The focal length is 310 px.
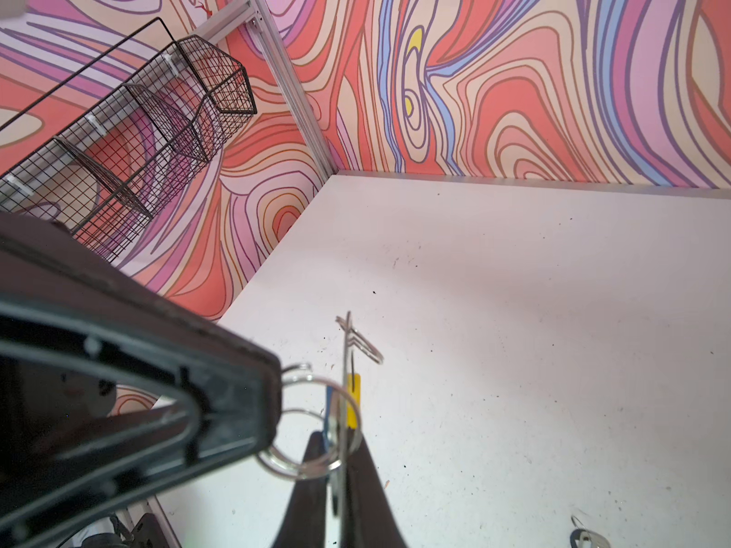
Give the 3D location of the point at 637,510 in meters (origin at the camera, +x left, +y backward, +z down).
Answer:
(-0.235, -0.300, 0.194)

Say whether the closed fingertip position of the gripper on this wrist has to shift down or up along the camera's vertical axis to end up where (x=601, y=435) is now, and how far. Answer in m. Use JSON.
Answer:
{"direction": "down", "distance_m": 0.101}

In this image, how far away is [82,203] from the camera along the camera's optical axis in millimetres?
434

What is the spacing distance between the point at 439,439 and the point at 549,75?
0.492 meters

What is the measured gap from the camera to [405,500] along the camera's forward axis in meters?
0.350

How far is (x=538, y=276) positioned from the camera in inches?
18.14

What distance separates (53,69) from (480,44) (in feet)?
2.040

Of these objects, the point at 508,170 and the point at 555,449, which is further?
the point at 508,170

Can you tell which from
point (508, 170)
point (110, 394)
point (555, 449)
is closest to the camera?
point (110, 394)

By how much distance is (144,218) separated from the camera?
518mm

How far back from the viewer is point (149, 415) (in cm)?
6.2

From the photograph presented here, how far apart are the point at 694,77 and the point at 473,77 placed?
0.253 meters

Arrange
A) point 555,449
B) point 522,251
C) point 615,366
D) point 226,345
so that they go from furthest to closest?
point 522,251 → point 615,366 → point 555,449 → point 226,345

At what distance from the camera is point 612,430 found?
1.107 ft

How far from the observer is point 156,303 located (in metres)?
0.059

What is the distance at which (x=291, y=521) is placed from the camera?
0.060 meters

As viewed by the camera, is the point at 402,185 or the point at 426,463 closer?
the point at 426,463

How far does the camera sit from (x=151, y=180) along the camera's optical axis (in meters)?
0.507

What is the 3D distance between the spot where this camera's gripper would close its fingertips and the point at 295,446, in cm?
38.2

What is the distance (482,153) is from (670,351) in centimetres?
39.3

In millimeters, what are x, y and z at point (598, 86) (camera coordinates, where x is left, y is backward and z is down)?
(-312, -457, -238)

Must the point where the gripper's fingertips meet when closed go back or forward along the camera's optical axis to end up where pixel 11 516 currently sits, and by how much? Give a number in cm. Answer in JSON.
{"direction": "back", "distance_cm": 4.7}

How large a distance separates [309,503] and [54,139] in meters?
0.574

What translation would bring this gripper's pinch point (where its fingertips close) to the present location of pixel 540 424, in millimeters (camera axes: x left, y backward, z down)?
(-198, -264, 102)

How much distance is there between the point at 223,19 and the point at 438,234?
549 mm

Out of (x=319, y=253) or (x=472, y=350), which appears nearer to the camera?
(x=472, y=350)

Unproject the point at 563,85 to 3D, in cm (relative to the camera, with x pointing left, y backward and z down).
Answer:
(-27.8, -47.4, -25.2)
